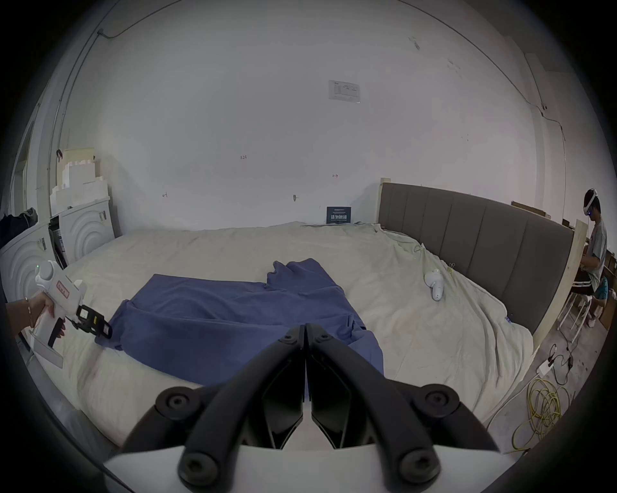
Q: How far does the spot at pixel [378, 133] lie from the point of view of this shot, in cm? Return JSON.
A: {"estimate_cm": 107.0}
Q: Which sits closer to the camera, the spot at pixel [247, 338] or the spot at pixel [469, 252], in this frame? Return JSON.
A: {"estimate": "spot at pixel [247, 338]"}
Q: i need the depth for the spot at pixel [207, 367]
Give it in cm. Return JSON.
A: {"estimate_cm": 24.5}
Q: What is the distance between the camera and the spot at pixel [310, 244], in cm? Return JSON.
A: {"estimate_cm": 81.3}
